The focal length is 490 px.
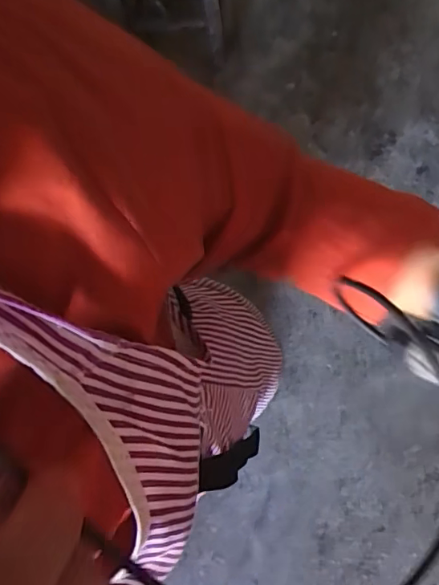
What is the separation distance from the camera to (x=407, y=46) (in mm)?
1421

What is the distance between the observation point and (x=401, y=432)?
1240 mm

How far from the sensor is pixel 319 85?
141.5 cm

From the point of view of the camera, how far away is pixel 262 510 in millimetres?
1244

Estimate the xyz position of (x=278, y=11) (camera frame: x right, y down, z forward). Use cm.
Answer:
(19.2, -88.5, 147.5)

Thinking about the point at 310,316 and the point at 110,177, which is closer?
the point at 110,177

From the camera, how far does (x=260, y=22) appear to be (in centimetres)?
148.1

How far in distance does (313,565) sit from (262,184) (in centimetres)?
122.9

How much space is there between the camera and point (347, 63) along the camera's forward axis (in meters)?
1.380

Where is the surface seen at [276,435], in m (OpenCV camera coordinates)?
(0.156, 0.358, 1.272)

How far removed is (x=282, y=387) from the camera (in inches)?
51.57

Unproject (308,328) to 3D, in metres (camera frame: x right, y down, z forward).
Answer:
(0.253, 0.092, 1.330)

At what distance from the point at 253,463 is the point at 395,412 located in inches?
15.17

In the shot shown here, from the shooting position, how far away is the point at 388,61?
138.5 centimetres

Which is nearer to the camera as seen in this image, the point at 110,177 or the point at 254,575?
the point at 110,177

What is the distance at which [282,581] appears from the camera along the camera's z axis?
124.4 centimetres

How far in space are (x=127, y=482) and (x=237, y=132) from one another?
175mm

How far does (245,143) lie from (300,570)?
1257mm

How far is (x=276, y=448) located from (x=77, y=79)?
1216 millimetres
